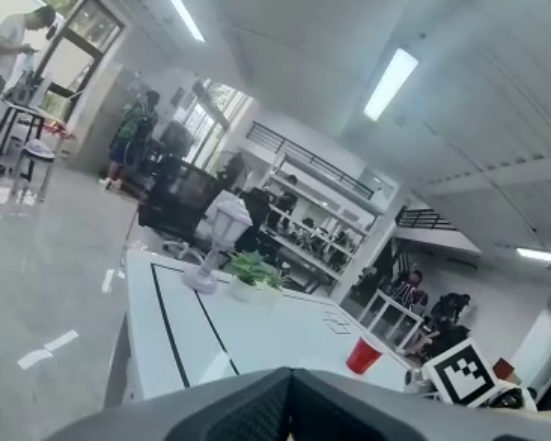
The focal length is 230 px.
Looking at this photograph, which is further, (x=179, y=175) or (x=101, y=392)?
(x=179, y=175)

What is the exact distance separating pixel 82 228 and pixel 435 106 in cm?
382.2

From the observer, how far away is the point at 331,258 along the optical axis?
3.903 meters

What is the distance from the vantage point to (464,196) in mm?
2998

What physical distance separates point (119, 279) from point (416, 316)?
402.0 centimetres

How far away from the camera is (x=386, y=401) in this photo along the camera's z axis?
6.2cm

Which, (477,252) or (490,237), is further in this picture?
(477,252)

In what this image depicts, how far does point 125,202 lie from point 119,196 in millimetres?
222

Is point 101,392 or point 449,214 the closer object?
point 101,392

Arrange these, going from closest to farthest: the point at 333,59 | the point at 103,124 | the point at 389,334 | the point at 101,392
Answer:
the point at 101,392 → the point at 333,59 → the point at 103,124 → the point at 389,334

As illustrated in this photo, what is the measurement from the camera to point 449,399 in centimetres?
13.7

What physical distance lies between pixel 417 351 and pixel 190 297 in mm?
4410

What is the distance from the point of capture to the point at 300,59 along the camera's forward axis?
2.772m

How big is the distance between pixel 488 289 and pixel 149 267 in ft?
19.763

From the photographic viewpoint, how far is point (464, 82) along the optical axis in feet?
5.165

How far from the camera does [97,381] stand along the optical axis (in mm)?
734

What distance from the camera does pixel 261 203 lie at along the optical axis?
3200mm

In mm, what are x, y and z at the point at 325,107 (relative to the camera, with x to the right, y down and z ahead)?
(798, -1865, 3579)

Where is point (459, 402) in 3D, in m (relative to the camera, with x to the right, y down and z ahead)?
(0.174, 0.163, 0.132)

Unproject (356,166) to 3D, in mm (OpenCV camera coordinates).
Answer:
(2071, -1453, 5761)

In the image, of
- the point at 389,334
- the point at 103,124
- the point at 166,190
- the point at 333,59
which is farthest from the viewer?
the point at 389,334

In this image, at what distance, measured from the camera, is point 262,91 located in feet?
13.193

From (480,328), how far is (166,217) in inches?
233.96
